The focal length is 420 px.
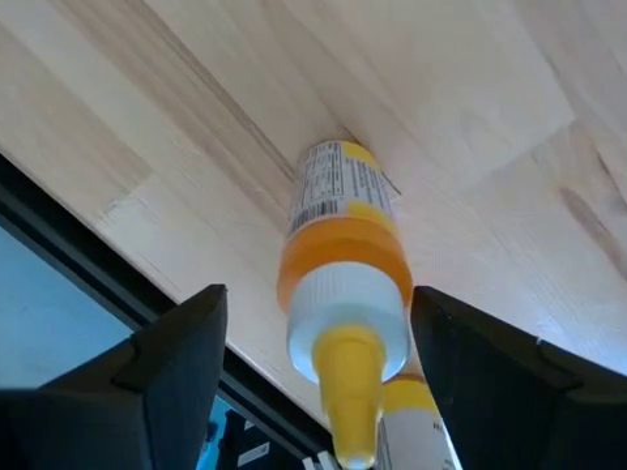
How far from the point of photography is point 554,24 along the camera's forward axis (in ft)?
0.479

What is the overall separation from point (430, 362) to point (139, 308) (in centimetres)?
16.1

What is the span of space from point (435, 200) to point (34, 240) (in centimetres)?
18.3

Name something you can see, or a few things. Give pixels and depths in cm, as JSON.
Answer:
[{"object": "yellow squeeze bottle", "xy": [345, 248], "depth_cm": 9.9}, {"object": "black frame rail", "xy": [24, 223], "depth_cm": 18.8}]

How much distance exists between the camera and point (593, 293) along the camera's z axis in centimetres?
20.2

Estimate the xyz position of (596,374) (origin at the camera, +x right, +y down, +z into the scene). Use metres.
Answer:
(0.042, 0.021, 0.066)

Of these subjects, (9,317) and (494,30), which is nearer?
(494,30)

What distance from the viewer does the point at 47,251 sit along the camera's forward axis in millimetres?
193

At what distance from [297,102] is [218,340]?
101 millimetres

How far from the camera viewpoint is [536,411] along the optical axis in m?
0.064

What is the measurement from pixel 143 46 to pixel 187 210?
6.9cm

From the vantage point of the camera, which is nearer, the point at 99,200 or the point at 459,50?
the point at 459,50

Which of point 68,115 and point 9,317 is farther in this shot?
point 9,317

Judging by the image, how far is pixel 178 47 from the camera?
151 mm

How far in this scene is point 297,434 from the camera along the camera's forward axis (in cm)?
26.1

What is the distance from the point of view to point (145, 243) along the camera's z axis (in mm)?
196

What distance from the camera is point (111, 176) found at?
17.8cm

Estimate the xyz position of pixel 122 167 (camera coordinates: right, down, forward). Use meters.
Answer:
(-0.082, -0.029, 0.176)
